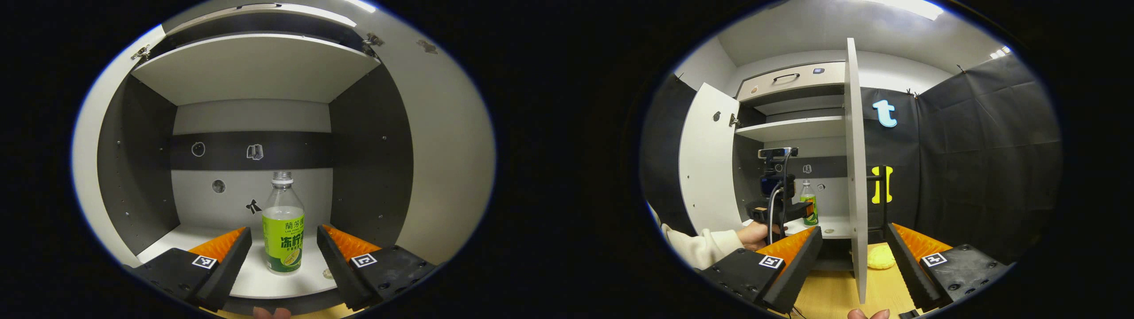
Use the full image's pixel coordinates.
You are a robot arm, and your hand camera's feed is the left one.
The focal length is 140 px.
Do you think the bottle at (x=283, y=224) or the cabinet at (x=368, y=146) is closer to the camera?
bottle
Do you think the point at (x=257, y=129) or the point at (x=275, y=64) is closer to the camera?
point at (x=275, y=64)
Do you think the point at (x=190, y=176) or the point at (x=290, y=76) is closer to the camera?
point at (x=290, y=76)
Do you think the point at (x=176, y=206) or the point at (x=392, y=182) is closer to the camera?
point at (x=392, y=182)
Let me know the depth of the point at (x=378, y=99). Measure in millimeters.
198
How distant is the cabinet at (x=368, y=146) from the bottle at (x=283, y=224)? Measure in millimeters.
228
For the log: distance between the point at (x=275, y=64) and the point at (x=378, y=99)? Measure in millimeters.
215
